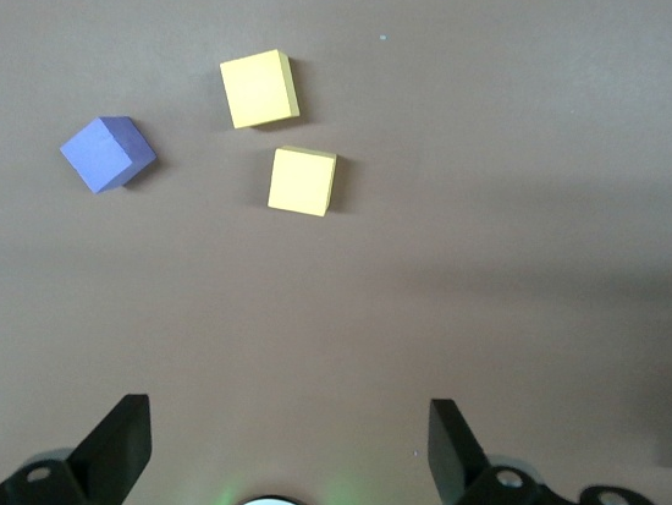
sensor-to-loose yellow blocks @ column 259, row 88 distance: 45.8 centimeters
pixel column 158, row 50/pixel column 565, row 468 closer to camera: Pixel column 158, row 50
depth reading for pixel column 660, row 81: 48.8 centimeters
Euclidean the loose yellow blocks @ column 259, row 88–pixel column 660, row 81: 40.8 centimeters
